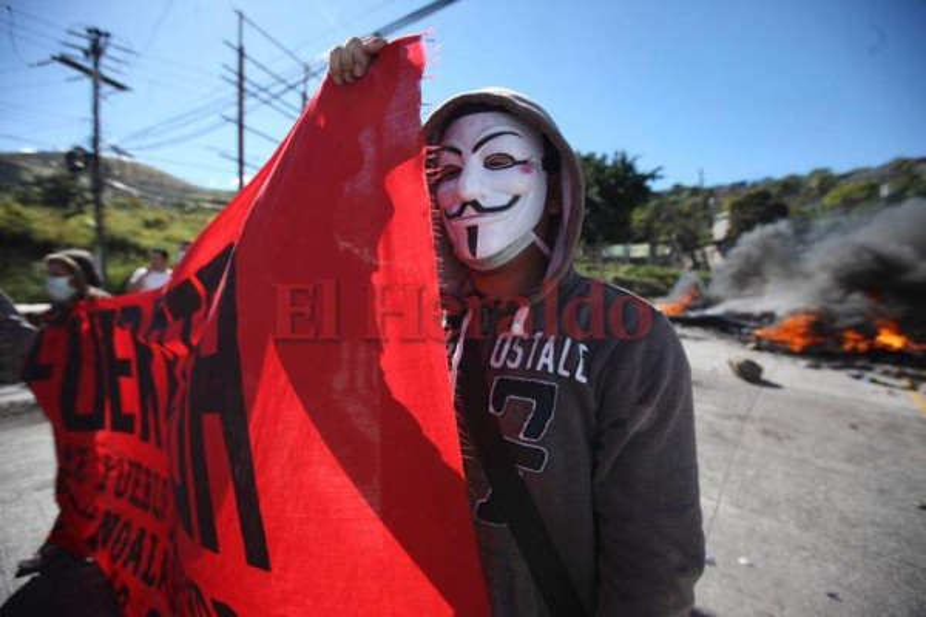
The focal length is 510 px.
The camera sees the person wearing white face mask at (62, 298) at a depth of 2.04 m.
